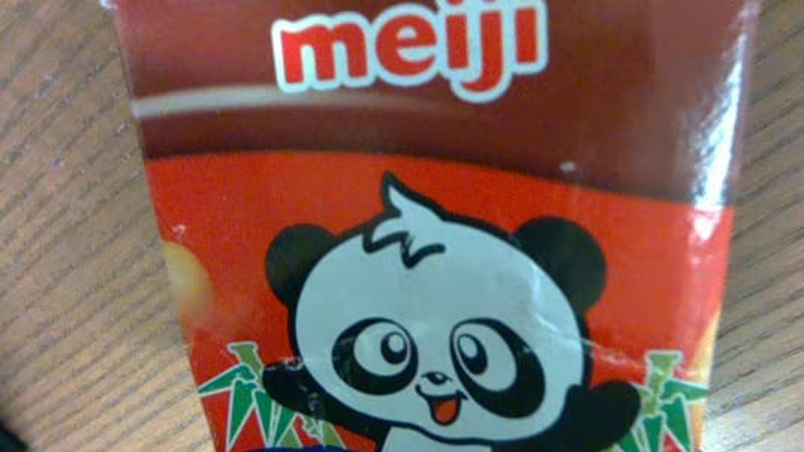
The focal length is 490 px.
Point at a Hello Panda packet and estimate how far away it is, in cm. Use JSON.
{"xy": [443, 165], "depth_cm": 4.3}
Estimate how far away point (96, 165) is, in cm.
9.6
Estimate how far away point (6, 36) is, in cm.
9.0
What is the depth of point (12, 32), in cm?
8.9
